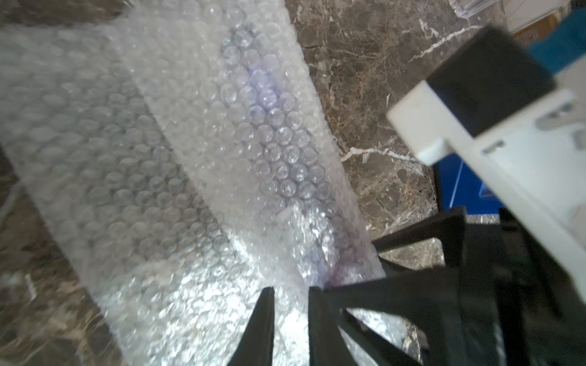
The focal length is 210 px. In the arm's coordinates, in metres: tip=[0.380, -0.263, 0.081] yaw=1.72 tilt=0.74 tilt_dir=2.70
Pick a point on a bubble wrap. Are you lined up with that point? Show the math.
Bubble wrap: pixel (168, 141)
Going straight down, the gripper lands at: (251, 265)
Offset right in the picture ≈ -0.058 m
Offset up in the picture ≈ 0.080 m
Picture right, in the arm's axes = (cos(yaw), sin(yaw)) = (cos(1.72), sin(1.72)) = (-0.149, 0.989)
Picture up, in the arm's axes = (-sin(yaw), cos(yaw)) = (-0.989, -0.149)
Move = offset right · picture right + offset up · picture up = -0.058 · (-0.149, 0.989) + 0.080 · (-0.989, -0.149) = (-0.070, -0.069) m
Target = tip + move = (0.380, -0.263) + (-0.070, -0.069) = (0.310, -0.332) m
Distance to move = √((-0.070)² + (-0.069)²) = 0.098 m
Lined up (within 0.02 m)? 0.098 ≥ 0.02, so no
